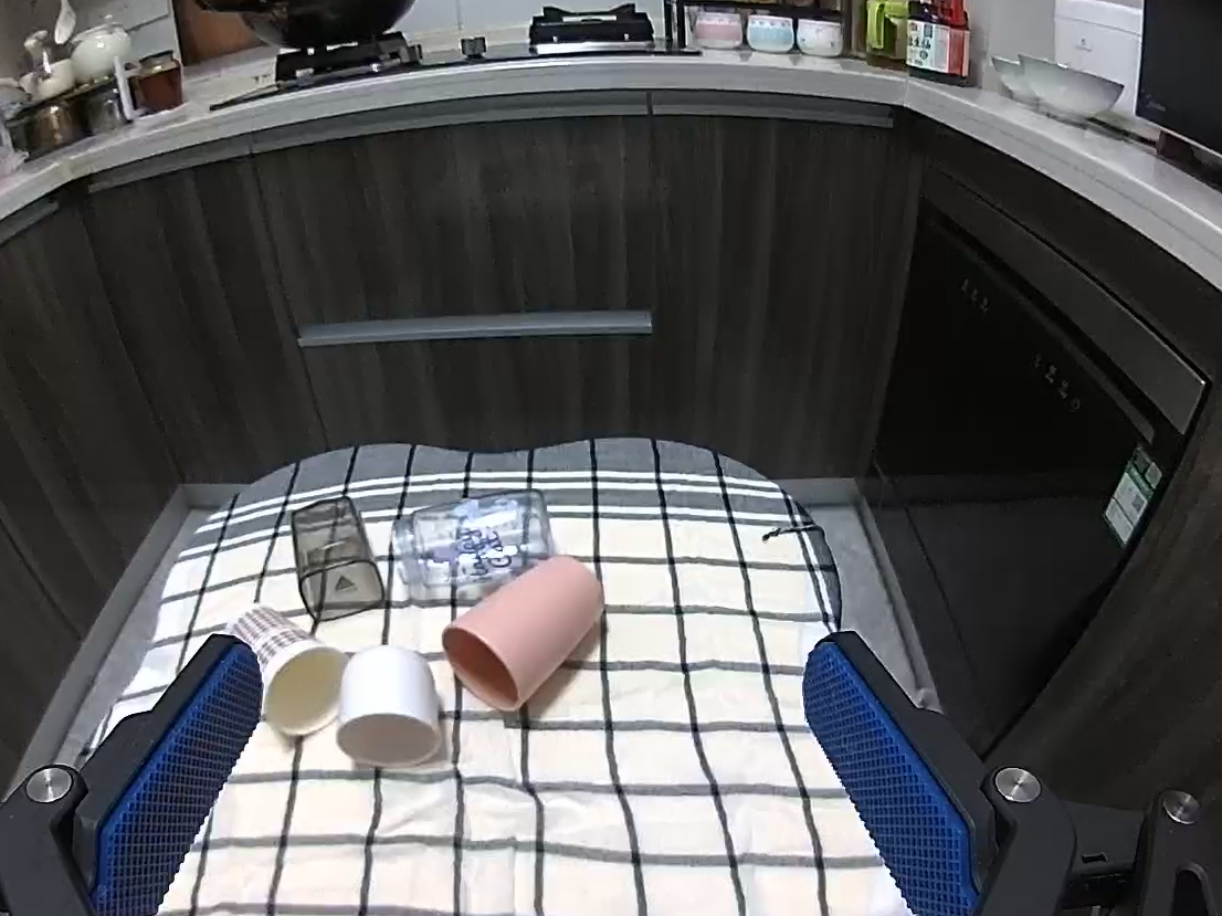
How big is the pink cup at pixel x=524, y=628 along its longest side? Measure in m. Format: JSON
Answer: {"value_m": 0.123}
Hey, how wide's the pink cup at pixel x=524, y=628? Measure in m. Format: JSON
Answer: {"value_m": 0.066}
What's the distance to the white cup at pixel x=389, y=708 from the camera position? Measure in m. Format: JSON
Answer: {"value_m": 0.392}
Find the depth of the cloth. Measure in m. Format: JSON
Answer: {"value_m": 0.335}
Report the depth value at the pink cup at pixel x=524, y=628. Measure in m. Format: JSON
Answer: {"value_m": 0.439}
